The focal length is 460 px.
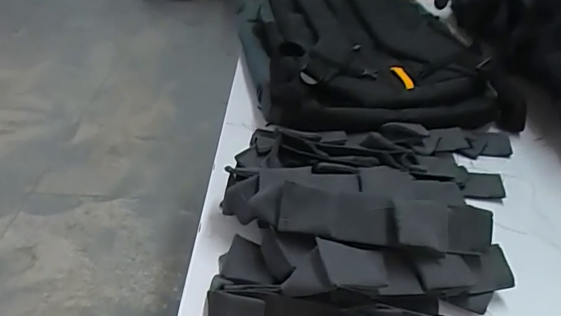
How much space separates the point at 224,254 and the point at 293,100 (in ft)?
0.805

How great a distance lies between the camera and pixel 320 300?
0.385 m

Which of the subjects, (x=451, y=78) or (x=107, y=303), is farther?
(x=107, y=303)

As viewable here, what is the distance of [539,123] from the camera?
26.62 inches

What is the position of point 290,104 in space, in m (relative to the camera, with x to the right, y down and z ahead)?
(0.012, -0.072, 0.636)

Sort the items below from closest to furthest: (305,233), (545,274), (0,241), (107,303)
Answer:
(305,233)
(545,274)
(107,303)
(0,241)

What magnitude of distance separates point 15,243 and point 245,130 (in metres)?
1.441

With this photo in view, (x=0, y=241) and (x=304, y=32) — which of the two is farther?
(x=0, y=241)

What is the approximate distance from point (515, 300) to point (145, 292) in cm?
122.1

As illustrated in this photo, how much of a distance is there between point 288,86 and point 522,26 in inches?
15.74

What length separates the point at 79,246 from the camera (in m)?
1.652

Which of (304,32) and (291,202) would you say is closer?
(291,202)

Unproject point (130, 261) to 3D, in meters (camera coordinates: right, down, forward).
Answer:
(-0.521, 0.357, 1.564)

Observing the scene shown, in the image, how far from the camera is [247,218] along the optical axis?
454mm

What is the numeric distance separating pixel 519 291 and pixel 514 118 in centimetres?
30.6

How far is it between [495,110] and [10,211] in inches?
74.17

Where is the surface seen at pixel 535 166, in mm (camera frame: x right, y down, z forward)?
(330, 12, 629)

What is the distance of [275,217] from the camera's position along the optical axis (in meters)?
0.417

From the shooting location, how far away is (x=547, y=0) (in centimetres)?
69.0

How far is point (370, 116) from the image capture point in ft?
2.105

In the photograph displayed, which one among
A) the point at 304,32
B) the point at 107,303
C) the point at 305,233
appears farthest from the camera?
the point at 107,303

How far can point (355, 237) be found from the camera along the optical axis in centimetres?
42.3

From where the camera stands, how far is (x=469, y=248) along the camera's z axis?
1.445 feet
